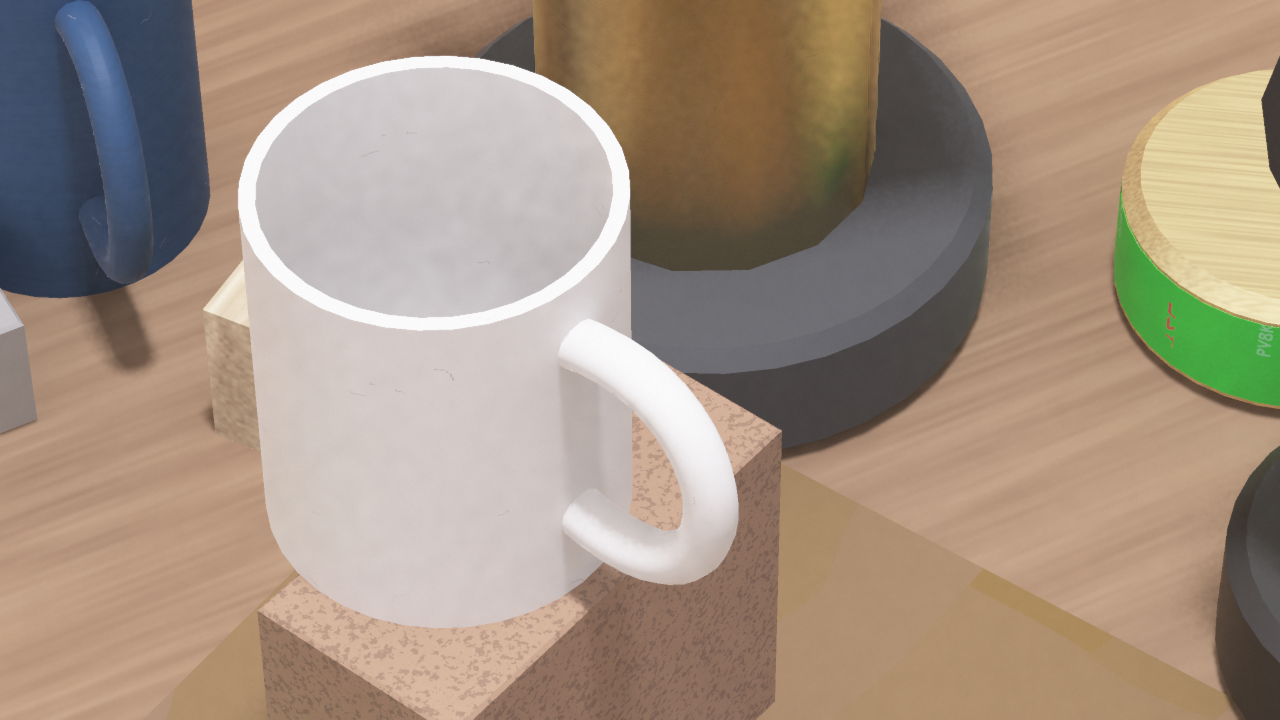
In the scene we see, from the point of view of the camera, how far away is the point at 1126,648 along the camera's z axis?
3.374 feet

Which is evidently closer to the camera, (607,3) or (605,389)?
(605,389)

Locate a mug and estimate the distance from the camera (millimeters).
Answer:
[470,408], 835 millimeters

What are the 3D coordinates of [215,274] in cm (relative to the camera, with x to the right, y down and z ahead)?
(-10.0, -2.0, 111.0)

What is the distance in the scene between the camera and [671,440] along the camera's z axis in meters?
0.826

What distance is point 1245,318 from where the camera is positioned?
41.57 inches

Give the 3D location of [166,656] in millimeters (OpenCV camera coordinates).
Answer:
(-103, 65, 1029)

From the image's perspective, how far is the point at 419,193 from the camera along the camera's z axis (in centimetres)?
88.9

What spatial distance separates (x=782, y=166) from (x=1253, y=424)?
127 millimetres

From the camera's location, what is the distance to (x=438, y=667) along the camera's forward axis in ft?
2.858

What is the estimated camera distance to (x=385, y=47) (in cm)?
116.3

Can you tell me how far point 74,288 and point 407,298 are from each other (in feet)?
0.698

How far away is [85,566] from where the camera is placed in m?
1.047

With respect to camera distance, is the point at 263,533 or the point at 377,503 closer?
the point at 377,503

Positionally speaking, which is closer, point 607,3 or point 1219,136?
point 607,3

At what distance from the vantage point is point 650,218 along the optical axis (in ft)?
3.446

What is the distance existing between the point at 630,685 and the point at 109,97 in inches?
7.90

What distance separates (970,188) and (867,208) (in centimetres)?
2.5
